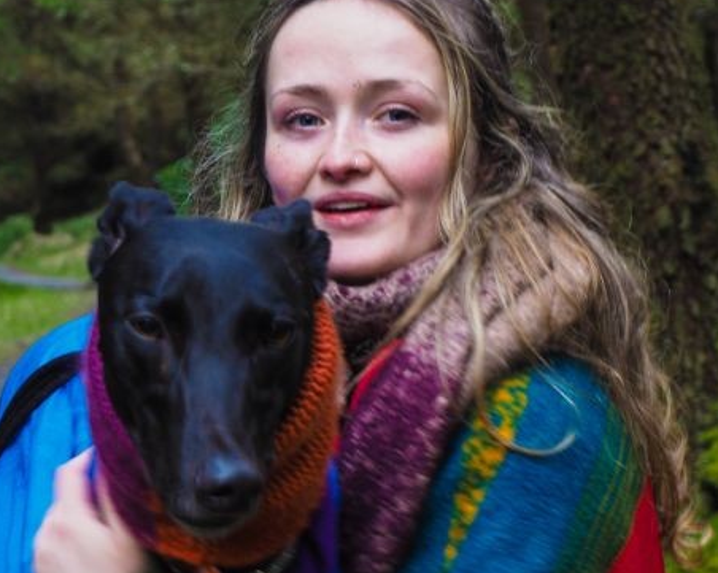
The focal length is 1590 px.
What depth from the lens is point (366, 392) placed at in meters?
2.00

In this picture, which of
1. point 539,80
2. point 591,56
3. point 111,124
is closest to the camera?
point 539,80

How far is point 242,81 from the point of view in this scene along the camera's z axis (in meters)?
2.68

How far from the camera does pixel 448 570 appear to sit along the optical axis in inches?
75.1

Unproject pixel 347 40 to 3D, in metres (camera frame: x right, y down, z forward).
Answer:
(-0.02, -0.35, 2.31)

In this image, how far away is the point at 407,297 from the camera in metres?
2.16

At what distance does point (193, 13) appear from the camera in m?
17.9

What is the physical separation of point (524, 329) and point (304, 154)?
47 cm

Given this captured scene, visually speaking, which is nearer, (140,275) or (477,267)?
(140,275)

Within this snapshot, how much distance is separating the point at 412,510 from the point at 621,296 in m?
0.49

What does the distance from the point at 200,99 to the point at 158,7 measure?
3156mm

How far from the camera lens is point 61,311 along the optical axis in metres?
21.2

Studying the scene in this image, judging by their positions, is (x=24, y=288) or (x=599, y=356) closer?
(x=599, y=356)

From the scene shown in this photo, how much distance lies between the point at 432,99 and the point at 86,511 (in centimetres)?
84

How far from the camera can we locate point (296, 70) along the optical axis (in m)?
2.33

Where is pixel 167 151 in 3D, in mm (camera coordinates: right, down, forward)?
(-4492, -3175, 37302)

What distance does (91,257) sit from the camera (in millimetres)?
1846

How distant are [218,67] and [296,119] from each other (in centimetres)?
1667

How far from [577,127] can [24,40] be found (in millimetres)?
31535

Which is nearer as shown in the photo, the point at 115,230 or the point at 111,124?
the point at 115,230

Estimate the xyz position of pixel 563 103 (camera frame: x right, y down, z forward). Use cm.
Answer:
(81, -73, 653)

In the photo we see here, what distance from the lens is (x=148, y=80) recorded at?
24175 millimetres

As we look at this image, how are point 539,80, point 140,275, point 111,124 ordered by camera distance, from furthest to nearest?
1. point 111,124
2. point 539,80
3. point 140,275
